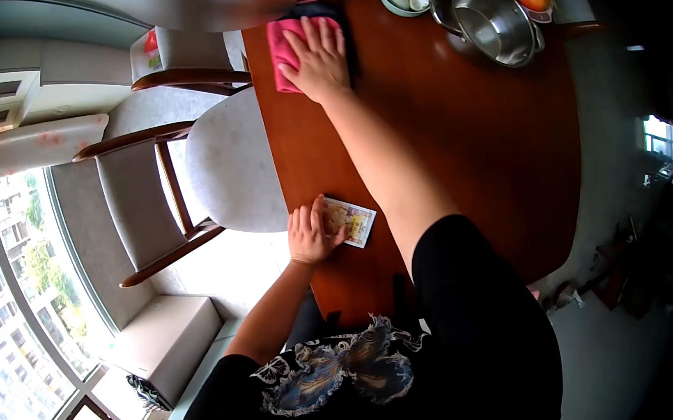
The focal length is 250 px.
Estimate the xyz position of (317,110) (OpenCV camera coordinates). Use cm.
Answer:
(-3.4, -19.0, 45.4)

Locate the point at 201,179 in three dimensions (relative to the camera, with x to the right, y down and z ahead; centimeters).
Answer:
(-47.6, -10.8, 80.1)

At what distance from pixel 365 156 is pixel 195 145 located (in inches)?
26.54

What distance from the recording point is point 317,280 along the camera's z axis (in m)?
0.575

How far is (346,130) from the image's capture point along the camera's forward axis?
383mm

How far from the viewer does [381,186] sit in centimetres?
35.5

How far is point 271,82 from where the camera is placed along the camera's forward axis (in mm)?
445

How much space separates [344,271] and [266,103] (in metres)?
0.399

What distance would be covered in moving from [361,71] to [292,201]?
30.3cm

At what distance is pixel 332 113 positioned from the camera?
1.301 feet

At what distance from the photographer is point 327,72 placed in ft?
1.317

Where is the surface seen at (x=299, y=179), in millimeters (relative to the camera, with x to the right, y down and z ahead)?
(-75, -61, 508)

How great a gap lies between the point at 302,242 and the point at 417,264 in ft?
0.943

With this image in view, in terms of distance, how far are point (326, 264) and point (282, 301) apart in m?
0.175

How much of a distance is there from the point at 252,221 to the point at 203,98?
821 millimetres

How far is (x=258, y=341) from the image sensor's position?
35.3 centimetres

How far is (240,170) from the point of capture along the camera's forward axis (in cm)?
77.2

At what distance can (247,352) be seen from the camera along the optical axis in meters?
0.340
